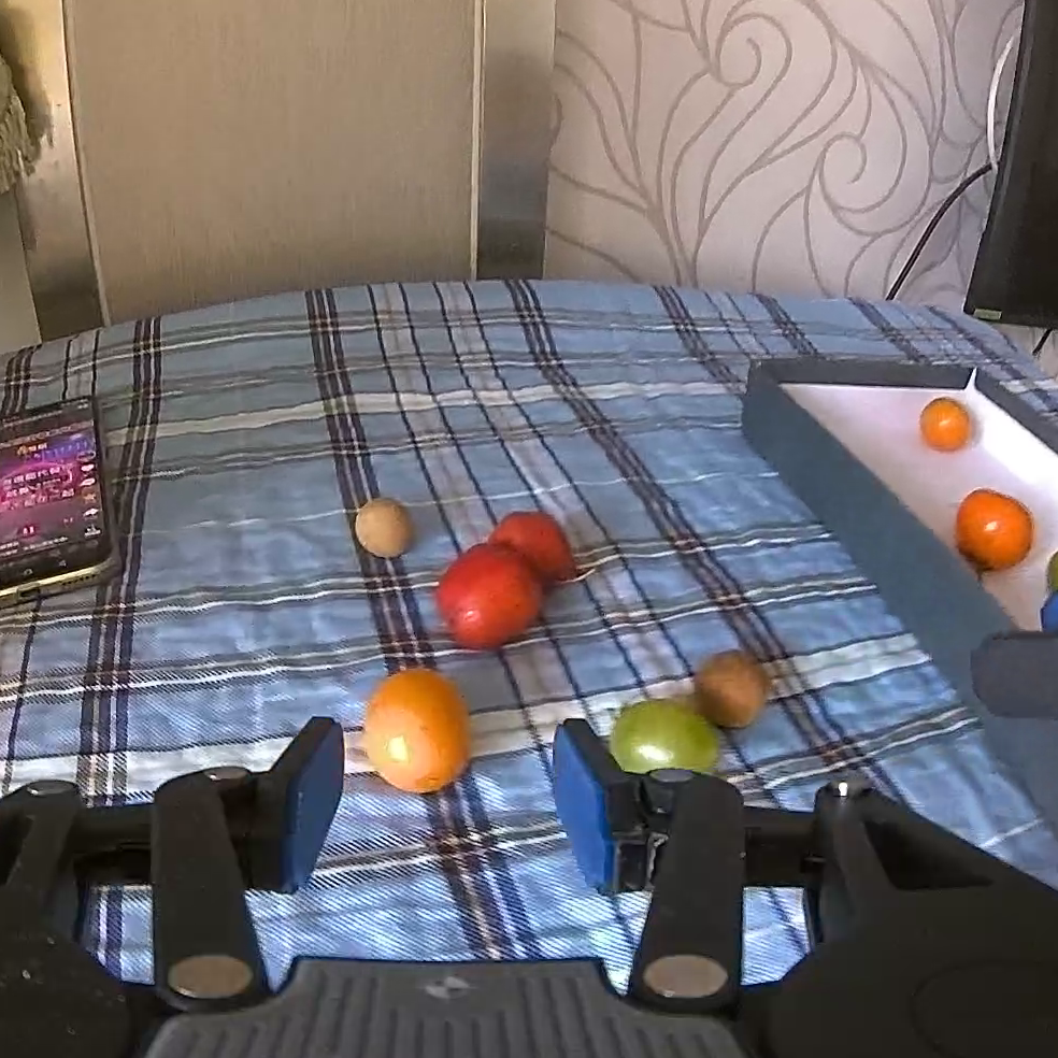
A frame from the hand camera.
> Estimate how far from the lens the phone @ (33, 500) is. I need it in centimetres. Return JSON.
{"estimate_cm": 33.1}
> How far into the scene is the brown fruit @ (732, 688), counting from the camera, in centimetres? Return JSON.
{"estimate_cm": 23.9}
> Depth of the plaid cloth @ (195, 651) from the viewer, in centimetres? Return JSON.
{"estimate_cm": 27.1}
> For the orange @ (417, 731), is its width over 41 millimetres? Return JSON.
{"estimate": false}
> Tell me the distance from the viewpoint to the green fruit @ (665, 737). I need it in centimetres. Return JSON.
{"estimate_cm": 22.1}
